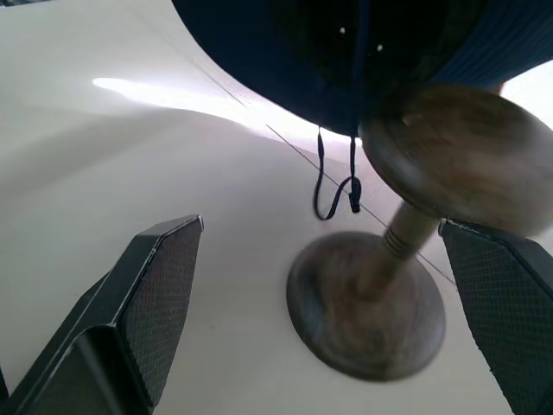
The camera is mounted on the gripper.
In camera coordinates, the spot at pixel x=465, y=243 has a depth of 0.091 m.
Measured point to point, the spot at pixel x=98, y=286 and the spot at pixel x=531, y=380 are 0.087 m apart.
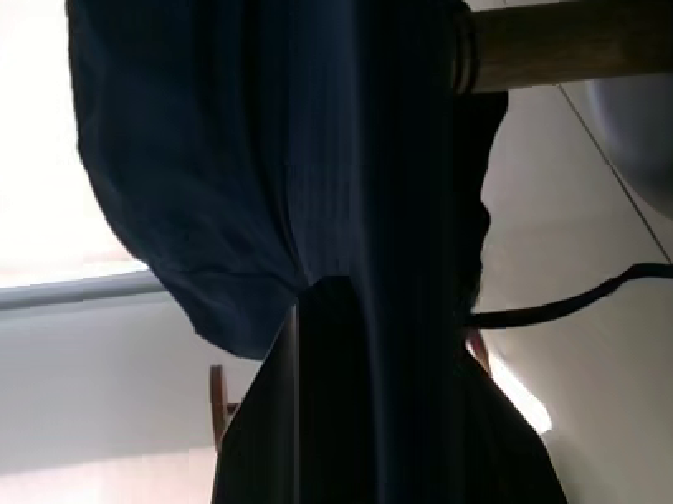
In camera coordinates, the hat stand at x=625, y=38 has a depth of 0.233 m.
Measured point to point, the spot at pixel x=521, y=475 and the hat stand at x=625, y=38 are 0.208 m apart.
